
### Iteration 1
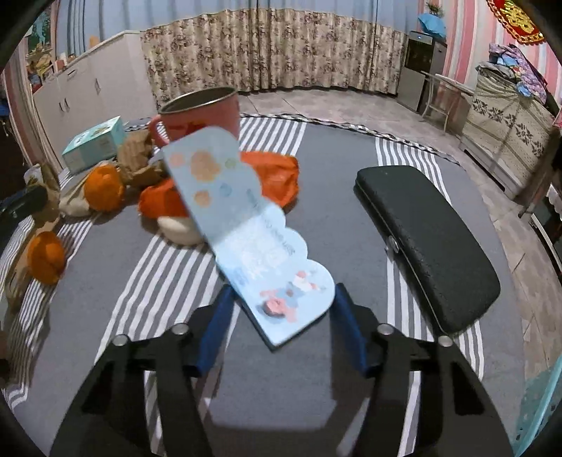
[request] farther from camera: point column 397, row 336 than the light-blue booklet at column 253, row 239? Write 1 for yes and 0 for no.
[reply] 0
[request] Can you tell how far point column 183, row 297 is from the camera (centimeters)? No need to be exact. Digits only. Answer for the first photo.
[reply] 12
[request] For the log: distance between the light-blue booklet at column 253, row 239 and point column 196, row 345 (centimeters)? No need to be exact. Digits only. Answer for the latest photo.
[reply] 8

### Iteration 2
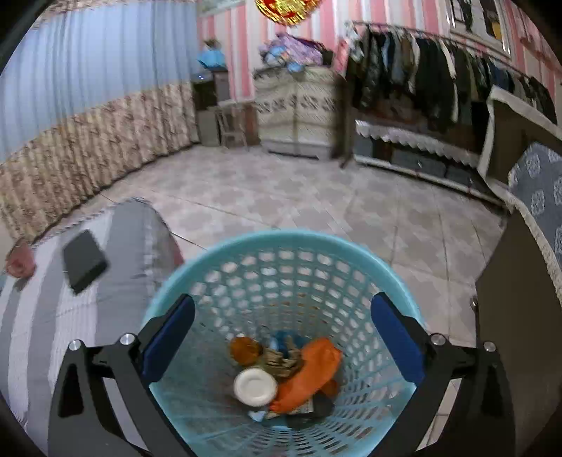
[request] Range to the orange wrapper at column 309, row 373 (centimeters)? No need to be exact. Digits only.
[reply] 23
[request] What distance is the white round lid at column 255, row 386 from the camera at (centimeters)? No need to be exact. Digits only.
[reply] 24
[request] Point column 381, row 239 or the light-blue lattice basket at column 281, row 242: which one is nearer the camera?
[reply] light-blue lattice basket at column 281, row 242
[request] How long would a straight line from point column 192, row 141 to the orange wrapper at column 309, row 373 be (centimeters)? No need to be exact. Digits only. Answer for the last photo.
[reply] 311
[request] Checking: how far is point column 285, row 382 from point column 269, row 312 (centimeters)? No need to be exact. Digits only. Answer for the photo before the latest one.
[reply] 4
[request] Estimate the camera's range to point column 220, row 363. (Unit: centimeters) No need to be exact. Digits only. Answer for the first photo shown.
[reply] 10
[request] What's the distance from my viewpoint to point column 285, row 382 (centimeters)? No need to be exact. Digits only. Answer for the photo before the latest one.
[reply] 9
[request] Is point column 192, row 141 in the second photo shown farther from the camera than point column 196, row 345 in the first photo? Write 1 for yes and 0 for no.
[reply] 1
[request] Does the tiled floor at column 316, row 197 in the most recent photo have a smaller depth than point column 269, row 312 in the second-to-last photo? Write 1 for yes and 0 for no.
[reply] 0
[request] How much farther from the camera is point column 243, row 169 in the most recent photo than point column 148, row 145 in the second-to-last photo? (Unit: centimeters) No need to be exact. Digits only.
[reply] 166
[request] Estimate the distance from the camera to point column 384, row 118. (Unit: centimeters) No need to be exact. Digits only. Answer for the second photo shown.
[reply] 165
